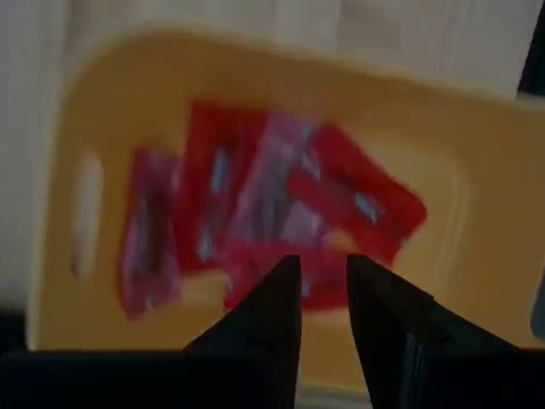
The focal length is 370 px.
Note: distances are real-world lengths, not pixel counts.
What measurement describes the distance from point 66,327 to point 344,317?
195 millimetres

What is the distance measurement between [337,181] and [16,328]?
0.830 ft

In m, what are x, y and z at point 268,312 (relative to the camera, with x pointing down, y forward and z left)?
(0.021, 0.070, 0.001)

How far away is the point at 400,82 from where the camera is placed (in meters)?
0.159

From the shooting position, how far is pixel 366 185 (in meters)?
0.268

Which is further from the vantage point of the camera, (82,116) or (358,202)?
(358,202)

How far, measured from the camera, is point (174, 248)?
26.6 cm

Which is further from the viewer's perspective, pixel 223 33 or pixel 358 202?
pixel 358 202

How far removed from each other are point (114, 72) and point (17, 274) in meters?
0.200

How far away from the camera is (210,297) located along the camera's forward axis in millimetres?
280

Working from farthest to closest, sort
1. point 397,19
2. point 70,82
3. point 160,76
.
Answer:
1. point 397,19
2. point 160,76
3. point 70,82

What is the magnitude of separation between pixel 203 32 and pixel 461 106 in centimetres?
12.2

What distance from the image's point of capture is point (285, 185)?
0.262 m

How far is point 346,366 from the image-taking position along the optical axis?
0.806ft

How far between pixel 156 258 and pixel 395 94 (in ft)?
0.609

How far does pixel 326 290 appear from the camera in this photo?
277mm

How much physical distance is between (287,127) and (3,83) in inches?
7.79

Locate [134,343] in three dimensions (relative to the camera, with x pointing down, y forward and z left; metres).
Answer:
(0.083, 0.220, 0.082)

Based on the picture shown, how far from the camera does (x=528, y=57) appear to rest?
27.5 centimetres

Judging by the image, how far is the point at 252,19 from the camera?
260 mm

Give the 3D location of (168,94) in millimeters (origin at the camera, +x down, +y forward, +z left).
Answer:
(-65, 221, 62)

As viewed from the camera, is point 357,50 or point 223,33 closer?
point 223,33

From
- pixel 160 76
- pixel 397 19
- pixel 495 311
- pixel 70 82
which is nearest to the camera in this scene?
pixel 70 82
